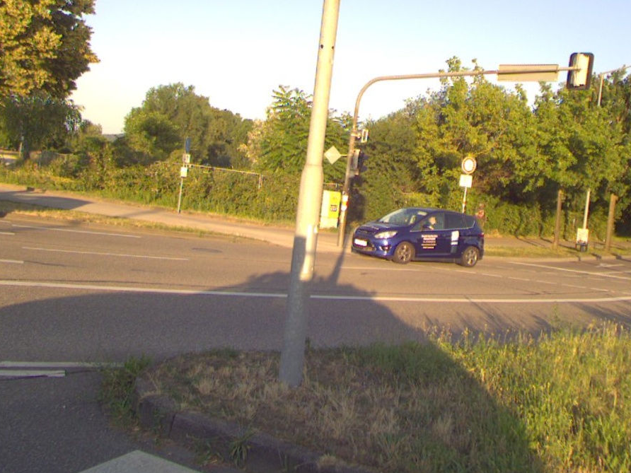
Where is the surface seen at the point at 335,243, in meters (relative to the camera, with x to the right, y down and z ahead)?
(0.70, 0.22, 23.64)

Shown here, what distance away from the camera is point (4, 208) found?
67.0 ft

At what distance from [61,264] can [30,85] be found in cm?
1050

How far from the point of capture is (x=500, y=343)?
27.8 ft

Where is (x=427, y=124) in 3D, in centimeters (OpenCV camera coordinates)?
(537, -517, 3296)

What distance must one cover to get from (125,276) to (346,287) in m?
3.86

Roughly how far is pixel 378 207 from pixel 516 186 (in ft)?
40.5

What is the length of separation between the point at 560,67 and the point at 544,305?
8.16 metres

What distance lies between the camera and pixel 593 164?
111 ft

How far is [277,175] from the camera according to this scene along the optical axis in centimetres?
3052

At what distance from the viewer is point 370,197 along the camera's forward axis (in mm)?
32708

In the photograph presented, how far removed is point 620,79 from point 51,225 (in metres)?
33.8

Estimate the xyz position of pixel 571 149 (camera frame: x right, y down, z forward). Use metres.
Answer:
(12.49, -4.08, 33.59)

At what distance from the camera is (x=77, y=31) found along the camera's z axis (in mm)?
21950

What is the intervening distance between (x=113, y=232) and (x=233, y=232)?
486 centimetres

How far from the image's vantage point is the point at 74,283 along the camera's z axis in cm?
941

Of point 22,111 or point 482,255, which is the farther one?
point 22,111

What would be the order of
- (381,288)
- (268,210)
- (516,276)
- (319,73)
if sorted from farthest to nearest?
(268,210), (516,276), (381,288), (319,73)

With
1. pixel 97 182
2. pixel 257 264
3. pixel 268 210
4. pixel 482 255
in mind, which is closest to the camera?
pixel 257 264

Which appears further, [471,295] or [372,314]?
[471,295]

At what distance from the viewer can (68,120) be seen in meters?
50.6

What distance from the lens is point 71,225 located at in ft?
61.6

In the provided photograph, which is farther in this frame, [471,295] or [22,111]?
[22,111]
